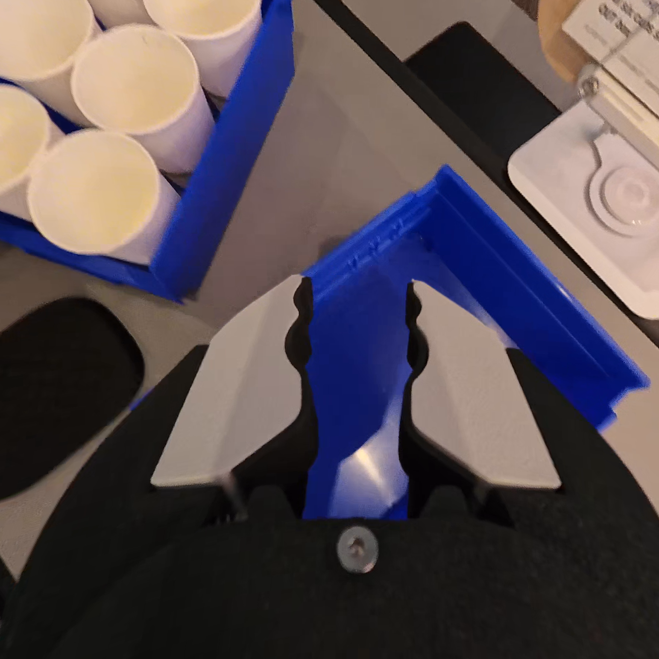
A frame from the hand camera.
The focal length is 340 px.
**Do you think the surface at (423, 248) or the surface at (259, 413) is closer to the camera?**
surface at (259, 413)

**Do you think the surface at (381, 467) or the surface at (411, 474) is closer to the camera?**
surface at (411, 474)

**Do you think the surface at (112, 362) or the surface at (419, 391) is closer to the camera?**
surface at (419, 391)

